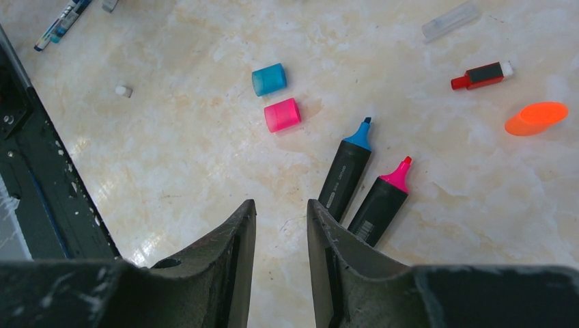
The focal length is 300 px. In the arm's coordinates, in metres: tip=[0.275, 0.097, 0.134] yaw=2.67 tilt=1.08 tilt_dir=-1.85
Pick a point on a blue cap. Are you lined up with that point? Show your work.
Blue cap: at (268, 78)
Going straight down, the gripper lands at: (331, 212)
Gap right in the picture ≈ -0.056 m
Gap up in the picture ≈ 0.130 m
Picture right, in the arm's axes = (cos(yaw), sin(yaw)) = (cos(2.67), sin(2.67)) = (-0.891, 0.454)
Picture up, in the arm's axes = (-sin(yaw), cos(yaw)) = (-0.454, -0.891)
Move = gap right · picture right + gap up · picture up = -0.056 · (-0.891, 0.454) + 0.130 · (-0.454, -0.891) = (-0.009, -0.141) m
New position = tip + move = (0.275, 0.097) + (-0.009, -0.141) = (0.266, -0.044) m
Distance to move = √((-0.009)² + (-0.141)²) = 0.141 m
Lined up (within 0.02 m)? 0.141 ≥ 0.02, so no
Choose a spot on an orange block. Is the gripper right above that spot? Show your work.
Orange block: at (539, 115)
Going straight down, the gripper lands at: (331, 212)
Gap right in the picture ≈ 0.148 m
Gap up in the picture ≈ 0.061 m
Picture right, in the arm's axes = (cos(yaw), sin(yaw)) = (cos(2.67), sin(2.67)) = (-0.891, 0.454)
Picture up, in the arm's axes = (-sin(yaw), cos(yaw)) = (-0.454, -0.891)
Move = gap right · picture right + gap up · picture up = 0.148 · (-0.891, 0.454) + 0.061 · (-0.454, -0.891) = (-0.160, 0.013) m
New position = tip + move = (0.275, 0.097) + (-0.160, 0.013) = (0.115, 0.110) m
Distance to move = √((-0.160)² + 0.013²) = 0.161 m
Lined up (within 0.02 m)? 0.161 ≥ 0.02, so no
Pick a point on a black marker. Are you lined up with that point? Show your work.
Black marker: at (354, 150)
Going straight down, the gripper lands at: (331, 212)
Gap right in the picture ≈ 0.025 m
Gap up in the picture ≈ 0.051 m
Picture right, in the arm's axes = (cos(yaw), sin(yaw)) = (cos(2.67), sin(2.67)) = (-0.891, 0.454)
Picture up, in the arm's axes = (-sin(yaw), cos(yaw)) = (-0.454, -0.891)
Move = gap right · picture right + gap up · picture up = 0.025 · (-0.891, 0.454) + 0.051 · (-0.454, -0.891) = (-0.045, -0.034) m
New position = tip + move = (0.275, 0.097) + (-0.045, -0.034) = (0.230, 0.063) m
Distance to move = √((-0.045)² + (-0.034)²) = 0.056 m
Lined up (within 0.02 m)? 0.056 ≥ 0.02, so no
